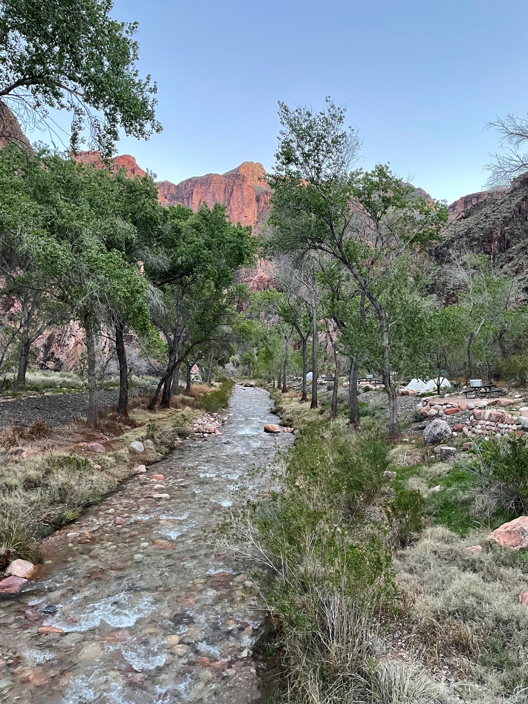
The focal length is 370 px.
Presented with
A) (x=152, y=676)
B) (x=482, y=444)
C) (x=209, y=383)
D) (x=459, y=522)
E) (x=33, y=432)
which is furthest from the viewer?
(x=209, y=383)

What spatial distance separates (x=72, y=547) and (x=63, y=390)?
20.0 meters

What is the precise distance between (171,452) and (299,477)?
24.4 feet

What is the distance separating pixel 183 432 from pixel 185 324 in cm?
678

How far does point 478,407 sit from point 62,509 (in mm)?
13117

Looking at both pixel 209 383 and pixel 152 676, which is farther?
pixel 209 383

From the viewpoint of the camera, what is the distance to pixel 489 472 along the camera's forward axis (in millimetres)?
6461

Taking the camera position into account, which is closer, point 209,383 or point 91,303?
point 91,303

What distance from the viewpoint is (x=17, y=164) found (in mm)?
11227

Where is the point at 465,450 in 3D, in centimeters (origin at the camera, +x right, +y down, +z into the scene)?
(516, 251, 935)

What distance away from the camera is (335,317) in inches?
624

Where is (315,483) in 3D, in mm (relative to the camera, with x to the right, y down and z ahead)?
(970, 2479, 6906)

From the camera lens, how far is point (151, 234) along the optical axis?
51.0 ft

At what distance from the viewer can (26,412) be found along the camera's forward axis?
14297 mm

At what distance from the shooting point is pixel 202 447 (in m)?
14.8

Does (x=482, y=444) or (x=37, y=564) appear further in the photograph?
(x=482, y=444)

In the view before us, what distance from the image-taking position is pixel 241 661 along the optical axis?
3.79 meters

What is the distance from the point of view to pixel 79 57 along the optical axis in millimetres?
6902

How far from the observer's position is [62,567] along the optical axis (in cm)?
551

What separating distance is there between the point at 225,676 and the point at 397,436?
1000 centimetres

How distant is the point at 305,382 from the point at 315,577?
24069 mm

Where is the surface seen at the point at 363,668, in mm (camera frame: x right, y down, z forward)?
(847, 2703, 3119)

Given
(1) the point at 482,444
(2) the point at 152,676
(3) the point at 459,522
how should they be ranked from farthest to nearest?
(1) the point at 482,444
(3) the point at 459,522
(2) the point at 152,676
